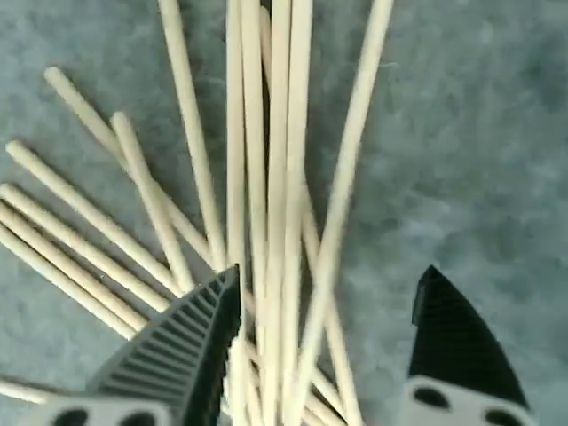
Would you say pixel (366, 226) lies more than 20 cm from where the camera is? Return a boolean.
False
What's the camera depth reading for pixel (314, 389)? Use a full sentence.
From the viewpoint of this photo, pixel (314, 389) is 14.0 cm away.
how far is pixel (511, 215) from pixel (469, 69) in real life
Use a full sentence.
The distance of pixel (469, 69) from pixel (511, 215) is about 4.2 cm.
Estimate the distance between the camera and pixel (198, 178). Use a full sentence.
The z-distance from the camera to pixel (198, 178) is 11.7 cm.
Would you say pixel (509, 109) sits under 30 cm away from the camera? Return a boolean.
True
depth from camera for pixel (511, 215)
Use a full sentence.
The distance between the camera and pixel (511, 215) comes out to 11.3 cm.
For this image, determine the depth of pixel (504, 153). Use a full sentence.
From the lens, pixel (504, 153) is about 10.7 cm away.
